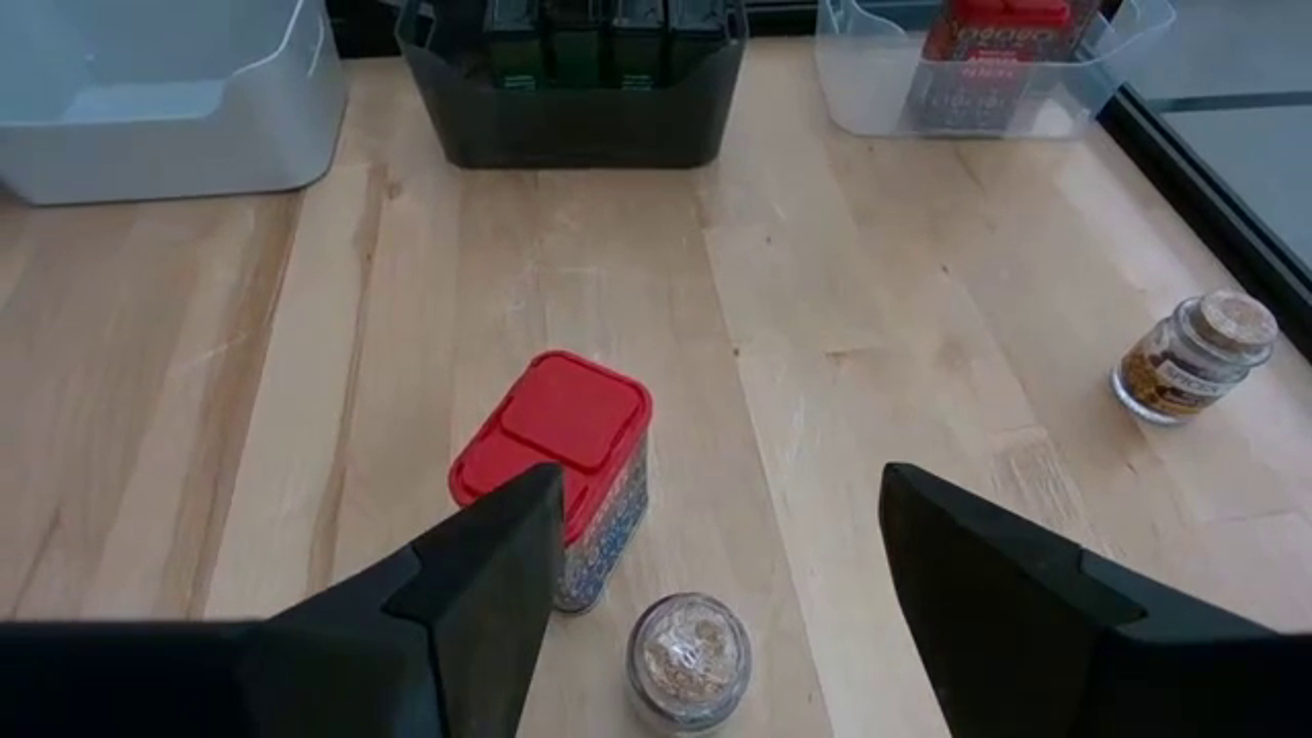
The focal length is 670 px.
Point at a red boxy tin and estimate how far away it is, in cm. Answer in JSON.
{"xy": [570, 417], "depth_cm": 22.0}
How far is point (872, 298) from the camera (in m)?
0.36
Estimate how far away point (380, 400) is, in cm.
31.6
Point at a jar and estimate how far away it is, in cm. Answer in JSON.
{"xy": [1210, 341], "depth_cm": 28.3}
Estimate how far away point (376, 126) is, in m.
0.44
